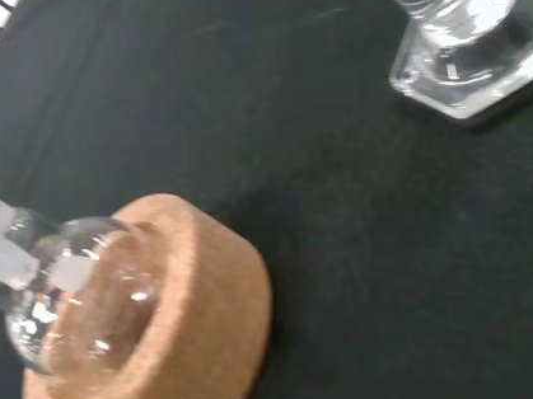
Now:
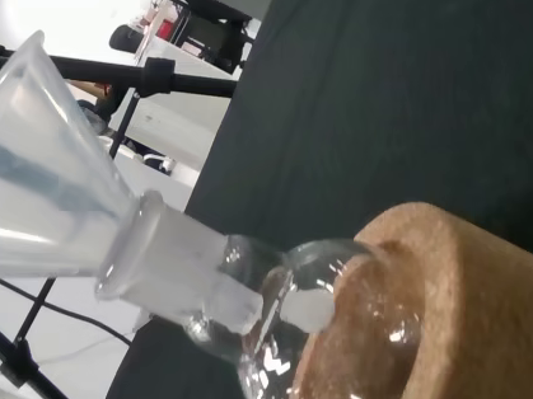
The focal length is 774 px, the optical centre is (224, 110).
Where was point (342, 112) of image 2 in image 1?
[100, 100]
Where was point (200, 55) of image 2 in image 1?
out of view
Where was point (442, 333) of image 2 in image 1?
[177, 293]
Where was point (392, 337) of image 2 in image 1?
[135, 297]
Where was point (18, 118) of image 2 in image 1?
out of view
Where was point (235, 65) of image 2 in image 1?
out of view
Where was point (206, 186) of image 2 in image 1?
out of view
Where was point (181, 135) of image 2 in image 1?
out of view
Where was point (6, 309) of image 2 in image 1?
out of view
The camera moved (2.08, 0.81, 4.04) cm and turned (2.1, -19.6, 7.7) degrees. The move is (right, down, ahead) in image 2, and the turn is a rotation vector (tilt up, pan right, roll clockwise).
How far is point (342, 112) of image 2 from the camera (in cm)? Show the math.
Match in image 1: (100, 100)
Lens distortion: small
Without the rotation = (100, 100) rotated by (-2.1, 19.6, -7.7) degrees = (368, 127)
Shift in x = 368 - 342 = 26 px
Pixels from centre = 368 - 224 = 144 px
Depth = (focal length × move right - pixels from centre × move ahead) / shift = (774 × 2.08 - 144 × 4.04) / 26 = (1609.92 - 581.76) / 26 = 1028.16 / 26 = 39.5 cm
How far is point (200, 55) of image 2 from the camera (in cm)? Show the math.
Match in image 1: out of view, so can't triangulate
Depth ≈ 332.3 cm
